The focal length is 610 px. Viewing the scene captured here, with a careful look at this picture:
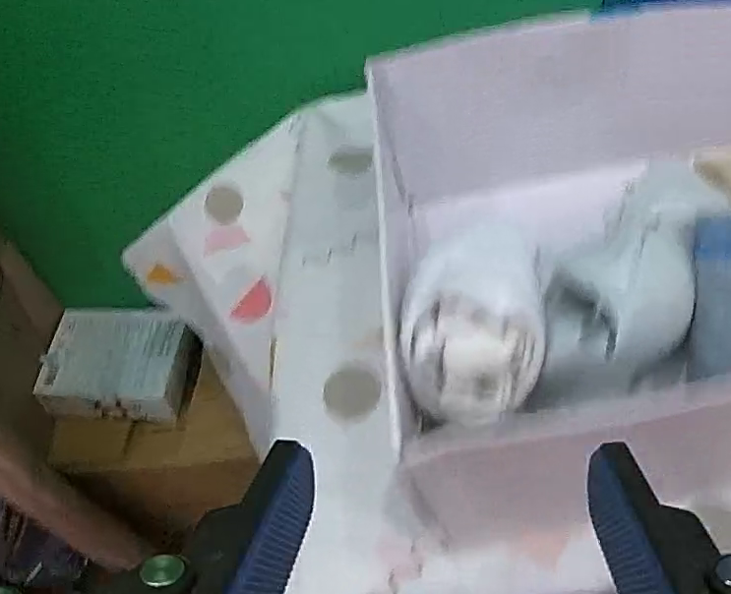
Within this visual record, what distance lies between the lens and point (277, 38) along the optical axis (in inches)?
18.85

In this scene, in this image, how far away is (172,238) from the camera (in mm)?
481

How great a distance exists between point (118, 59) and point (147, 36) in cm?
3.6

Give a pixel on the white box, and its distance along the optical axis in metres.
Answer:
[656, 457], 0.190 metres

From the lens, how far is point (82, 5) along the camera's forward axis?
44.2 centimetres

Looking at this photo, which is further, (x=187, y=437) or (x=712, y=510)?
(x=187, y=437)

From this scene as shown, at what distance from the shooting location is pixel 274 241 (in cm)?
46.8

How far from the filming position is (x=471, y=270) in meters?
0.21

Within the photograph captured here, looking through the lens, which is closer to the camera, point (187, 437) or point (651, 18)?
point (651, 18)

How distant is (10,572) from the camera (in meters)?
0.68

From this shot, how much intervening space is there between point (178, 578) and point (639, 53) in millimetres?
345

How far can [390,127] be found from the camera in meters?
0.34

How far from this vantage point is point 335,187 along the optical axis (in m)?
0.41

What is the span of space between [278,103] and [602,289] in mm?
404

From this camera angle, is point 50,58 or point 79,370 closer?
point 50,58

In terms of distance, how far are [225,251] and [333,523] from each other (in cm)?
25.6

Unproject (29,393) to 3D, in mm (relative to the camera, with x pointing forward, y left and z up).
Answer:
(607, 386, -109)

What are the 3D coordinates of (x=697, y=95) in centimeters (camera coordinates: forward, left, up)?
(32.4, -20.5, 12.8)
